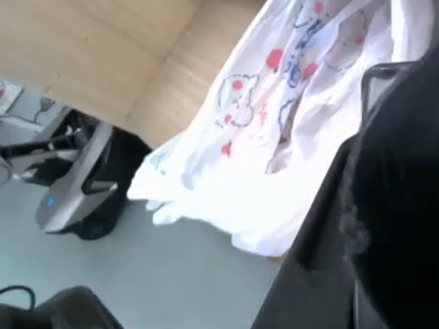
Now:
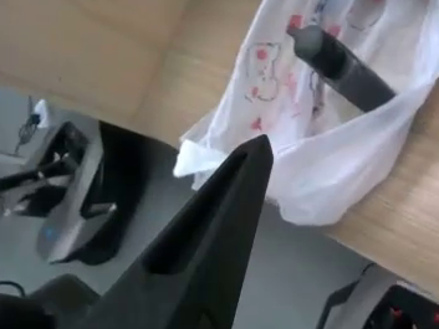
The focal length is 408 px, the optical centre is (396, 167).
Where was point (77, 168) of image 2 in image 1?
[86, 144]
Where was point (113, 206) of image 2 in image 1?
[114, 185]
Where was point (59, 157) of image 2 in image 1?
[71, 130]
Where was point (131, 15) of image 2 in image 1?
[135, 22]
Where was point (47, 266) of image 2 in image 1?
[43, 235]
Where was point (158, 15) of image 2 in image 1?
[162, 24]
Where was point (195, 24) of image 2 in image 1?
[196, 36]
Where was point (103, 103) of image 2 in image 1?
[99, 101]
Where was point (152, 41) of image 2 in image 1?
[153, 47]
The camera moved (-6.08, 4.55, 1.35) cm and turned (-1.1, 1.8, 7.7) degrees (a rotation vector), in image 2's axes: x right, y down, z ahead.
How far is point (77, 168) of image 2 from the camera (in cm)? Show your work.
Match in image 1: (86, 144)
Lens distortion: small
Corrected for the turn = (86, 144) rotated by (1.1, -1.8, -7.7) degrees = (64, 179)
Parallax in x = 64 − 77 = -13 px
Pixels from centre = 64 − 396 = -332 px
Depth = (focal length × move right − pixels from centre × move ahead) ÷ parallax = (408 × (-6.08) − (-332) × 1.35) ÷ (-13) = (-2480.64 − (-448.2)) ÷ (-13) = -2032.44 ÷ (-13) = 156.3 cm
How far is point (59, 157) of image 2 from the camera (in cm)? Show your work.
Match in image 1: (71, 130)
Lens distortion: too large to triangulate
Depth ≈ 156.5 cm
